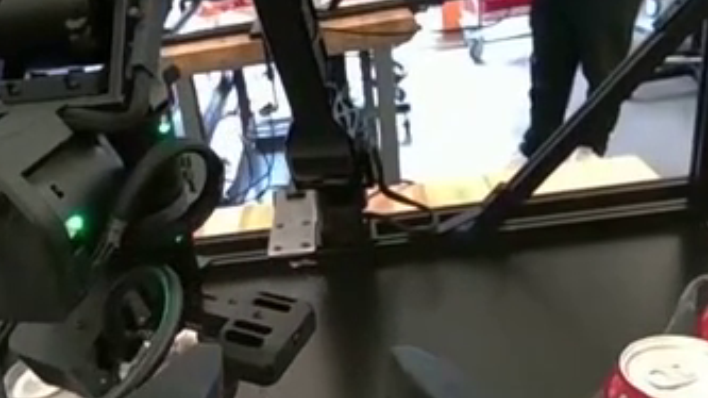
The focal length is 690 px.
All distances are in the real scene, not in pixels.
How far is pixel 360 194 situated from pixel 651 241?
288 millimetres

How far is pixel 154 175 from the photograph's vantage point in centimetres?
31.5

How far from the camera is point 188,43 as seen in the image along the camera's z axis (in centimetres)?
209.5

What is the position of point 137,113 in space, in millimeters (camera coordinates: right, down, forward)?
(-93, -37, 290)

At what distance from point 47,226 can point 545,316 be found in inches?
19.12

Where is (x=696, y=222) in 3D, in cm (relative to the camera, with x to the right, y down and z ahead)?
(33.9, 2.6, 75.1)

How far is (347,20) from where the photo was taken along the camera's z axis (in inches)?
78.33

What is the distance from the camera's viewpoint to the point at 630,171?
852 mm

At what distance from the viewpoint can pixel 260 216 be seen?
86.6 centimetres

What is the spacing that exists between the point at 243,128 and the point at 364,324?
2404mm

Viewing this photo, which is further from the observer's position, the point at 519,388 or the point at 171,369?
the point at 519,388

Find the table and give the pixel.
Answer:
(494,394)

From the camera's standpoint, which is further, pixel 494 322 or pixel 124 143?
pixel 494 322

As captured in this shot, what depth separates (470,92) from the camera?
3.710 meters

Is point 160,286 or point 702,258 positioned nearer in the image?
point 160,286

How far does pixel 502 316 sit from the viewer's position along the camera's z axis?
63.8 cm

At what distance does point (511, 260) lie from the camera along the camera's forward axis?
2.366 ft

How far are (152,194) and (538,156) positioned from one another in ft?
1.619
